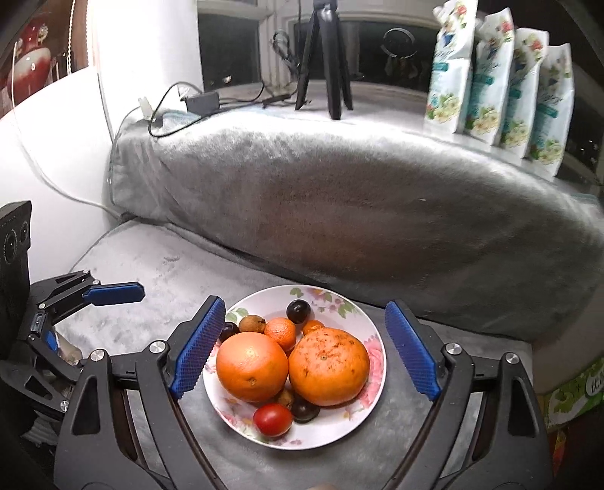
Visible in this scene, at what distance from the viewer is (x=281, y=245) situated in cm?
26.4

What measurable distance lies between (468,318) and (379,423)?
6.18 inches

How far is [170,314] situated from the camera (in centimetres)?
26.6

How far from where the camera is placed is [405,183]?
0.170 metres

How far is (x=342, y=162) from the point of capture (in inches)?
7.21

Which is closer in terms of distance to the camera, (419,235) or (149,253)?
(419,235)

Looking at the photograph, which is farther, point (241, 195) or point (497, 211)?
point (241, 195)

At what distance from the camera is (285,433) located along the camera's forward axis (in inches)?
5.87

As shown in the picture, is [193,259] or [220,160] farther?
[193,259]

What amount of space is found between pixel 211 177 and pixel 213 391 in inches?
8.99

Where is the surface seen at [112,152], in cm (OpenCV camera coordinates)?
(-41.5, -18.5, 35.2)

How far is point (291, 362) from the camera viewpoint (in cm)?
17.8

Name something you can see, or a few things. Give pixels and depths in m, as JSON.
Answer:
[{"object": "black tripod", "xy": [330, 62], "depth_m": 0.223}, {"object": "long grey blanket-covered bolster", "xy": [377, 210], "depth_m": 0.193}, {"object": "red tomato", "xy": [272, 418], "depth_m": 0.141}, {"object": "white flowered plate", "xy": [339, 301], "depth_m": 0.248}, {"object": "brown longan", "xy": [253, 323], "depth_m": 0.222}, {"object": "small mandarin", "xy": [280, 332], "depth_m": 0.215}]

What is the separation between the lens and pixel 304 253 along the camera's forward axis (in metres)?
0.259

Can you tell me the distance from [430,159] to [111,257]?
1.745 feet

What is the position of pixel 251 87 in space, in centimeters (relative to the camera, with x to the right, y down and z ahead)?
(-21.3, -61.6, 79.2)

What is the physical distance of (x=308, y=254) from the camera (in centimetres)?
25.7

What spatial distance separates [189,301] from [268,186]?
195mm
